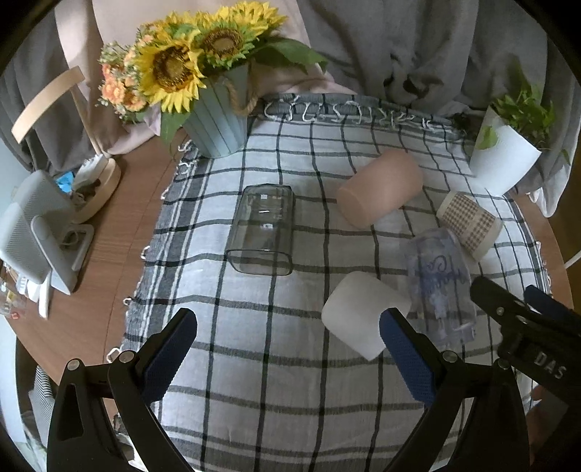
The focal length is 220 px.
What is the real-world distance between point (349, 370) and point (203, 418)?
0.166 metres

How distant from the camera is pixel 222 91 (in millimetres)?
247

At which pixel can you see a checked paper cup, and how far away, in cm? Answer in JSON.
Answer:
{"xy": [470, 223], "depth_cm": 21.9}

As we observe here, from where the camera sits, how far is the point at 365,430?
0.162m

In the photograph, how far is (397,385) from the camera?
183 mm

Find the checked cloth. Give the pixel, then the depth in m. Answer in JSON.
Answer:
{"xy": [276, 363], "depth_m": 0.206}

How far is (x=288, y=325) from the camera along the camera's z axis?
225 millimetres

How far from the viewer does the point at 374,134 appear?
38.2 centimetres

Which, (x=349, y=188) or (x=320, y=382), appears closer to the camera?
(x=320, y=382)

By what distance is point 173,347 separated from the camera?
0.079 meters

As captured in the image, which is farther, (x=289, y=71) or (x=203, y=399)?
(x=289, y=71)

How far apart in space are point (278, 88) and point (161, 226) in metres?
0.355

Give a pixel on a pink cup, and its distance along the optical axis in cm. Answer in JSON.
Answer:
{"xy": [380, 189], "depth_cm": 23.9}

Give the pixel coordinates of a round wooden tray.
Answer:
(98,189)

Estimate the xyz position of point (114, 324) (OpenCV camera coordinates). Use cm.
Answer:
(-24.4, 10.9, 23.1)

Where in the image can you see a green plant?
[505,156]

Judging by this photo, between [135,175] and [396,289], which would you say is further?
[135,175]

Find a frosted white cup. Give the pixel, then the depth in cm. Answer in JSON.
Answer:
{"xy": [363, 314], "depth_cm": 16.9}

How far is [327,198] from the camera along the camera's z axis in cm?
30.5

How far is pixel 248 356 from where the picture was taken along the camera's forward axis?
210mm

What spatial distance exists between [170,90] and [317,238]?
0.259m

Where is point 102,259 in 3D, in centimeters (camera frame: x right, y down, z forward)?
(-31.6, 2.2, 28.4)

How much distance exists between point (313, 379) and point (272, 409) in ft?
0.174
